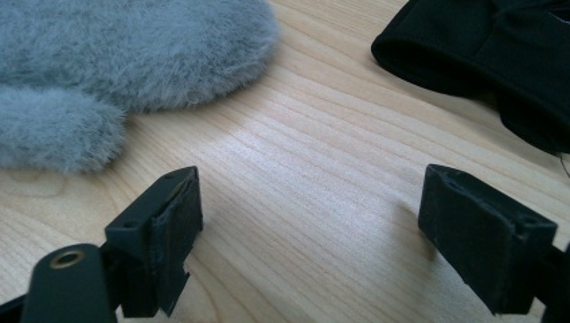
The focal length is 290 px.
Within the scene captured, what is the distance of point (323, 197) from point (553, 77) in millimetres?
103

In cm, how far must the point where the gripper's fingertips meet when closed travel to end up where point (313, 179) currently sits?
0.3

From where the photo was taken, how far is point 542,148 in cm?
11.9

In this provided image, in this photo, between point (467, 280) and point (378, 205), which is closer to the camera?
point (467, 280)

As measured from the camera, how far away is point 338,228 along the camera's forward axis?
0.104 meters

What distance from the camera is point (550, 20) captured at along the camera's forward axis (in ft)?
0.433

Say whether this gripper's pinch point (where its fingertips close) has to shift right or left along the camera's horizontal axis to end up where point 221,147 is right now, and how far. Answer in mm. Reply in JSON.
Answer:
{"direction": "left", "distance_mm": 35}

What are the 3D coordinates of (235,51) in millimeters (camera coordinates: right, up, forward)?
(-19, 45, 118)

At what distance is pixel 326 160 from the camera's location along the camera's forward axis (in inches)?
4.61

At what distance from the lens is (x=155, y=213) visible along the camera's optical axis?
0.210ft

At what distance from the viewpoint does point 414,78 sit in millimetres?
136

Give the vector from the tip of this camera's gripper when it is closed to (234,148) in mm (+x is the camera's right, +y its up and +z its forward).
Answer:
(-29, 14, 7)

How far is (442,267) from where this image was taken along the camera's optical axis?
0.098 metres

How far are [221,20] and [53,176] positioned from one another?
0.089 m

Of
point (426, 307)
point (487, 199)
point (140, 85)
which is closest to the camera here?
point (487, 199)

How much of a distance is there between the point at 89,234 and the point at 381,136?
0.383ft

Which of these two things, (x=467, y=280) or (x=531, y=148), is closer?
(x=467, y=280)

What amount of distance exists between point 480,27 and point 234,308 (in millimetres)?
156

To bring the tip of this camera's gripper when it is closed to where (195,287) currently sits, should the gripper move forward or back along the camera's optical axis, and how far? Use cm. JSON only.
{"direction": "back", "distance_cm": 1.8}

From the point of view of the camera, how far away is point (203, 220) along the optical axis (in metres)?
0.104

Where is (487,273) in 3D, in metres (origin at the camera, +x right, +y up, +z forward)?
(0.045, -0.025, 0.065)

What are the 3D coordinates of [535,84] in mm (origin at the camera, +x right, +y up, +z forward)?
(98, 30, 112)

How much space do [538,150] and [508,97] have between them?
0.025 meters

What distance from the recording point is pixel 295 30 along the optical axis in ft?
0.513

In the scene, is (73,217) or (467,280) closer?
(467,280)

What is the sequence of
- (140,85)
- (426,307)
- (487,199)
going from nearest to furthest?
(487,199) < (426,307) < (140,85)

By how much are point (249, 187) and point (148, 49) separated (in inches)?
2.57
